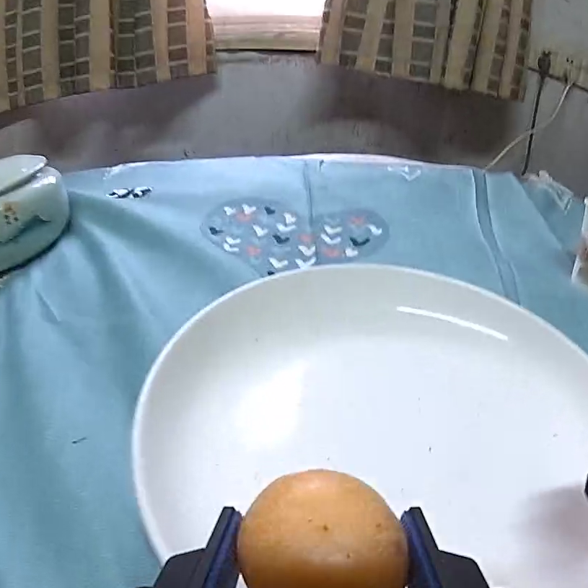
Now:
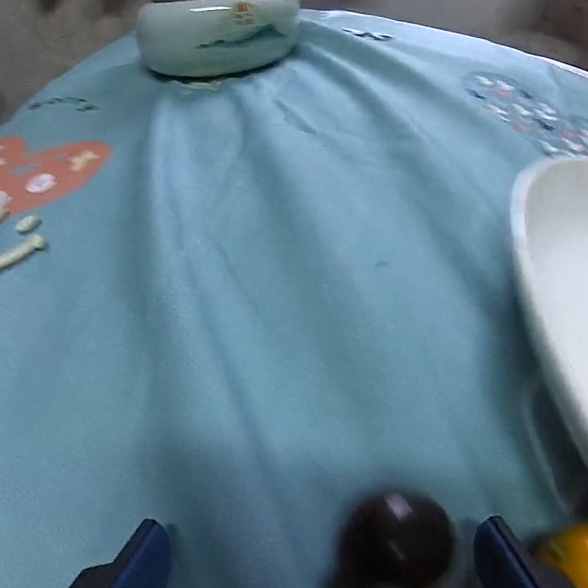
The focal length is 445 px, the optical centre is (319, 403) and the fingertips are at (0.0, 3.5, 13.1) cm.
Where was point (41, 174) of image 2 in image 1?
out of view
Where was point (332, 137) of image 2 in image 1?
[70, 323]
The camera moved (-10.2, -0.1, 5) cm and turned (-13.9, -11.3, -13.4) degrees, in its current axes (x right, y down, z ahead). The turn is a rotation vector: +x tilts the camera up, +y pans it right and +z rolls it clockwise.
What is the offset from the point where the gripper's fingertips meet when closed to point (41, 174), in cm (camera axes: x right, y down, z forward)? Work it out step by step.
In image 1: out of view, so can't triangulate
Estimated depth ≈ 20.1 cm
Right of the camera ≈ -16.6 cm
Down from the camera ≈ -13.6 cm
From the fingertips = (right, down, depth) - fingertips = (-16.6, -13.6, 20.1) - (0.0, 3.5, 13.1) = (-16.6, -17.1, 7.0) cm
Between the fingers? no
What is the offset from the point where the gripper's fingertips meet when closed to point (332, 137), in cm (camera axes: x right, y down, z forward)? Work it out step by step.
In image 1: (70, 323)
Lens distortion: too large to triangulate
Estimated depth ≈ 22.3 cm
Right of the camera ≈ 0.7 cm
Down from the camera ≈ -15.3 cm
From the fingertips = (right, down, depth) - fingertips = (0.7, -15.3, 22.3) - (0.0, 3.5, 13.1) = (0.7, -18.8, 9.2) cm
Between the fingers? no
